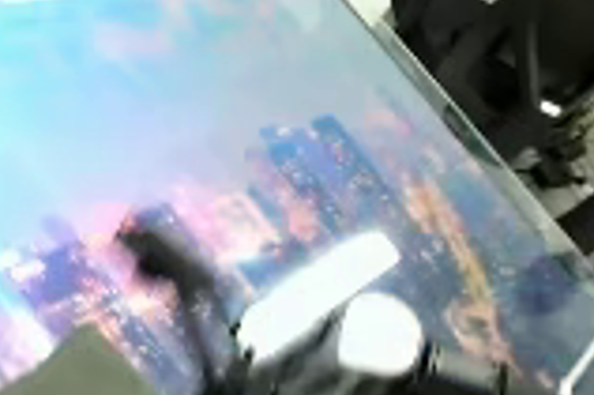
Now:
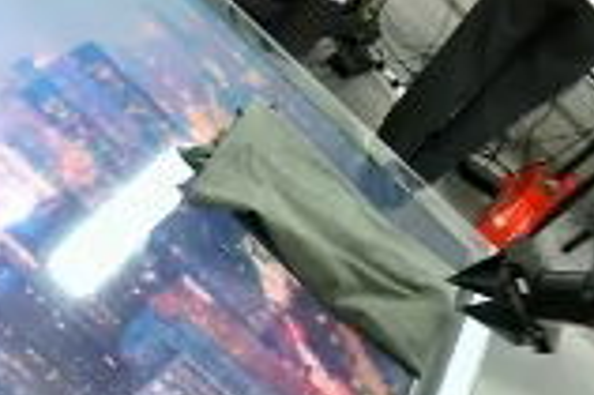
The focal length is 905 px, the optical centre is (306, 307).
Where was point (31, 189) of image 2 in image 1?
[261, 236]
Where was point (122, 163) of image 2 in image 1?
[343, 225]
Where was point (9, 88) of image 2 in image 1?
[252, 149]
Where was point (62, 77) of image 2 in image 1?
[300, 144]
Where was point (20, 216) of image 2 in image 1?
[249, 256]
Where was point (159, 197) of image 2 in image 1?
[369, 261]
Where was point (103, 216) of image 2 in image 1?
[318, 269]
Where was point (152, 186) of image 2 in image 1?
[364, 250]
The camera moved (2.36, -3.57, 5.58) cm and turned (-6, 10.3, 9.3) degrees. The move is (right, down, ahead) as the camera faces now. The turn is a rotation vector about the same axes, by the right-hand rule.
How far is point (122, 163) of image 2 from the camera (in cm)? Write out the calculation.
Match in image 1: (343, 225)
Lens distortion: small
Corrected for the turn = (343, 225) rotated by (6, -10.3, -9.3) degrees = (157, 135)
Disparity in x = 157 − 122 = 35 px
Pixels from centre = 157 − 306 = -149 px
Depth = (focal length × move right − pixels from centre × move ahead) ÷ disparity = (905 × 2.36 − (-149) × 5.58) ÷ 35 = (2135.8 − (-831.42)) ÷ 35 = 2967.22 ÷ 35 = 84.8 cm
